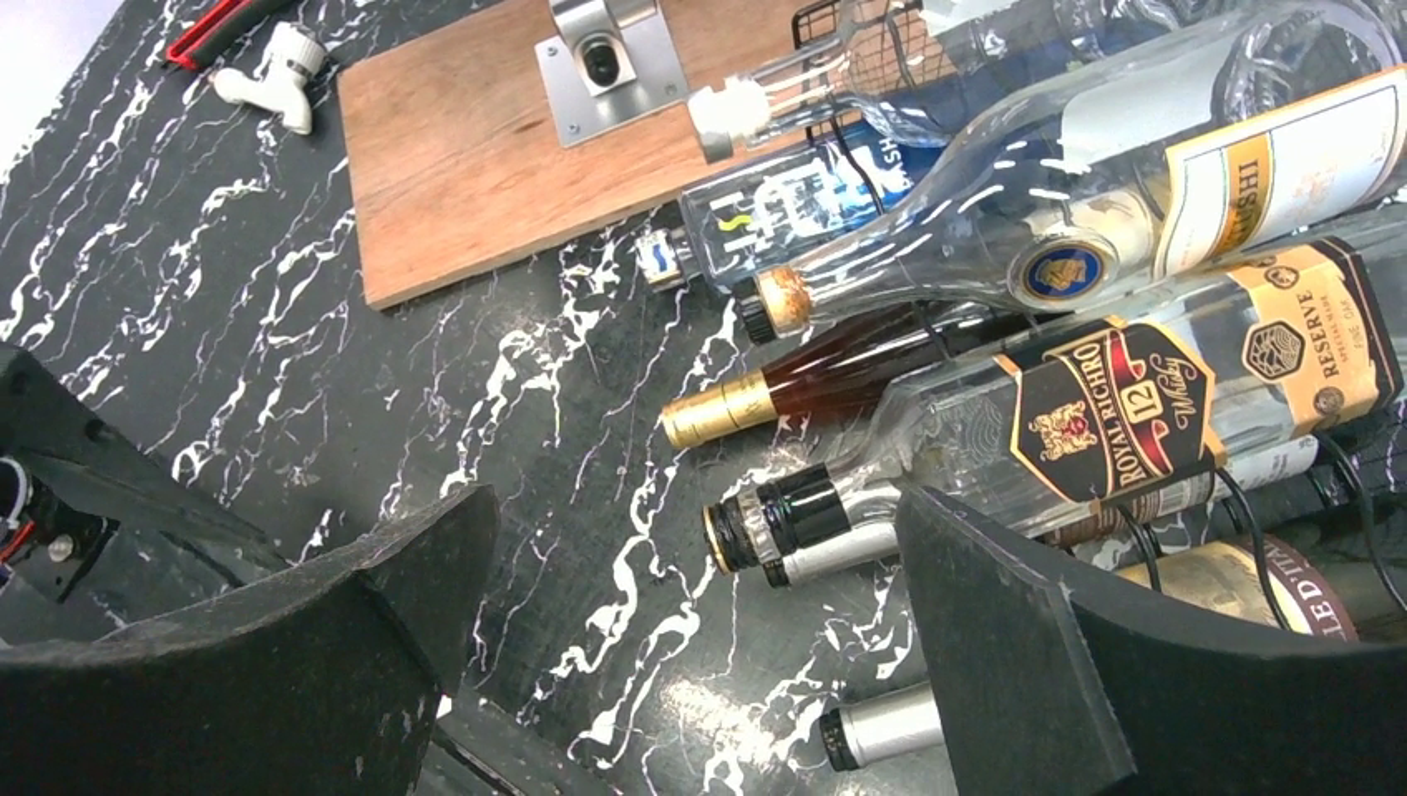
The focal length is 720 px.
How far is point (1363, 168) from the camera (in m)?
0.247
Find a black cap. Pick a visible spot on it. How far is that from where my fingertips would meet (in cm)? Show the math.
Where the fingertips would meet: pixel (695, 497), depth: about 14.9 cm
Black cap: pixel (745, 291), depth: about 29.0 cm
Forward = object depth - fingertip depth = 29.0 - 14.9 = 14.1 cm
Right of the fingertips: about 1.8 cm
Down from the fingertips: about -6.5 cm
Straight-line distance = sqrt(forward^2 + right^2 + down^2) = sqrt(14.1^2 + 1.8^2 + (-6.5)^2) = 15.6 cm
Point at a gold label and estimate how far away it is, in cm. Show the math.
Position in the image: (1316, 349)
Edges: (1283, 252), (1340, 422)
Size in the image = sqrt((1340 - 1283)^2 + (422 - 252)^2) = 179 px
True size: about 6.0 cm
Depth = focal length * true size / size in the image = 720 * 6.0 / 179 = 24.1 cm
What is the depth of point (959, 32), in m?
0.291
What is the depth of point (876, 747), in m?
0.333
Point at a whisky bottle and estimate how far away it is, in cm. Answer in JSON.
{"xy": [1155, 161], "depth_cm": 24.4}
